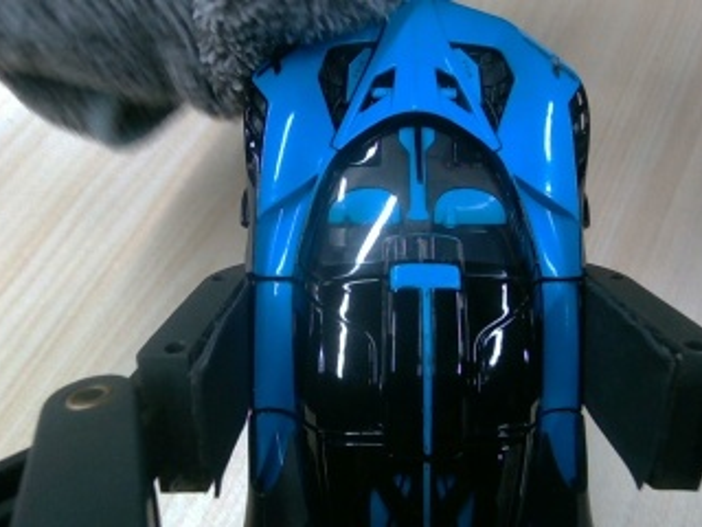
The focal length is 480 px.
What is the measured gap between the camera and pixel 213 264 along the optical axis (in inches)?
6.58

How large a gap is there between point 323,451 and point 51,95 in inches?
3.62

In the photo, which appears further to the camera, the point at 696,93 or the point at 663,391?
the point at 696,93

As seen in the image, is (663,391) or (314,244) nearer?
(663,391)

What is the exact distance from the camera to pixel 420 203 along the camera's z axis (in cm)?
8.0

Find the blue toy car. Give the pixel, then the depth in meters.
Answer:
(417, 251), 0.075 meters

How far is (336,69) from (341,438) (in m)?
0.064

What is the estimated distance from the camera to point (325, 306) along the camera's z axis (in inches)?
2.99

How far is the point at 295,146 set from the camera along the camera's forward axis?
0.083m

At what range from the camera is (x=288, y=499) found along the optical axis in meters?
0.075

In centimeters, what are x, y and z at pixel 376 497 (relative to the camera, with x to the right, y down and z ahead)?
(0.4, 3.5, 7.0)

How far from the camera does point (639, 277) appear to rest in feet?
0.515

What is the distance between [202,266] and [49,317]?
0.178 ft

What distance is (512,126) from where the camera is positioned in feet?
0.272

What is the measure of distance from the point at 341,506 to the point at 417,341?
0.028m

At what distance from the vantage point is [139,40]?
0.091 meters

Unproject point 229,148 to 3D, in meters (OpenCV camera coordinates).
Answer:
(-0.046, -0.043, 0.181)

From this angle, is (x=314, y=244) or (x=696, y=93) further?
(x=696, y=93)
